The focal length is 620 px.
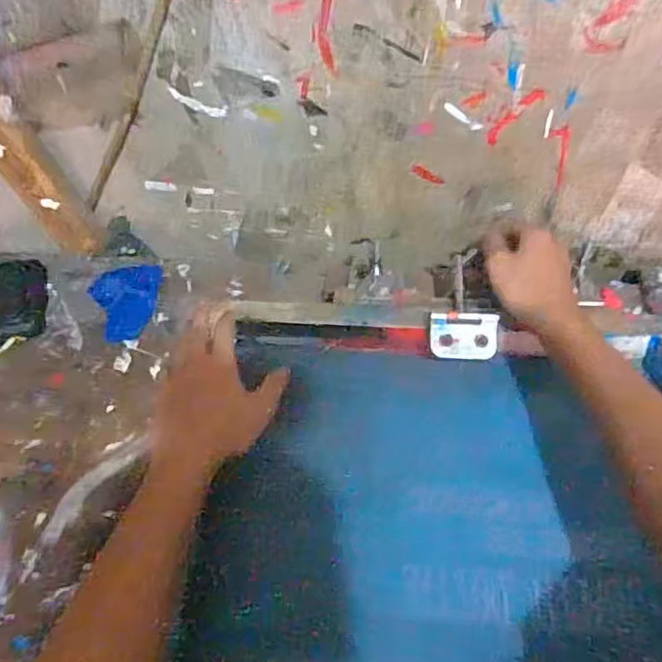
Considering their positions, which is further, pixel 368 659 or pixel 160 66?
pixel 160 66

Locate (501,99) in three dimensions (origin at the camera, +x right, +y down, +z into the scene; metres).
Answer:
(0.155, -0.210, 0.565)

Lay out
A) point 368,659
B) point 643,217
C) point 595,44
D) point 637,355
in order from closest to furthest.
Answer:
point 368,659, point 595,44, point 637,355, point 643,217

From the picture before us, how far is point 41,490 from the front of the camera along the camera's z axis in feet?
1.75

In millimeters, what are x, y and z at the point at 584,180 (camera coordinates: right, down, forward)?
(252, -150, 619)

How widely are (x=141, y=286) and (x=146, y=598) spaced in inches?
12.86

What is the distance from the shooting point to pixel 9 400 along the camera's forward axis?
1.951ft

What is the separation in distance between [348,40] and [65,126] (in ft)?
0.98

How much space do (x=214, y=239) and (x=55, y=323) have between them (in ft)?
0.65

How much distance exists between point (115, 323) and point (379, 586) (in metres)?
0.37

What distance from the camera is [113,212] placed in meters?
0.71

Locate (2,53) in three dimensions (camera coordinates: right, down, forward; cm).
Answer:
(-29.4, -24.9, 55.8)

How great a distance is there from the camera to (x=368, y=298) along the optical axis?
0.60 meters

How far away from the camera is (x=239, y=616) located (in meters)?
0.46

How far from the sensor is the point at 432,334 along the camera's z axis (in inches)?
22.39

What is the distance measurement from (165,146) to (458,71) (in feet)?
1.01

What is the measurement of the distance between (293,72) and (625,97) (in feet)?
0.97

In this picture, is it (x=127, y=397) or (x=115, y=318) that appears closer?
(x=127, y=397)

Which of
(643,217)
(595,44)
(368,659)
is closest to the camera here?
(368,659)

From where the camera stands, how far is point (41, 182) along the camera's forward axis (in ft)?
2.17

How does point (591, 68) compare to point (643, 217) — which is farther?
point (643, 217)

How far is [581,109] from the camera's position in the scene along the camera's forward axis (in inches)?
22.13

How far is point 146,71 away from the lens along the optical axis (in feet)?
1.93
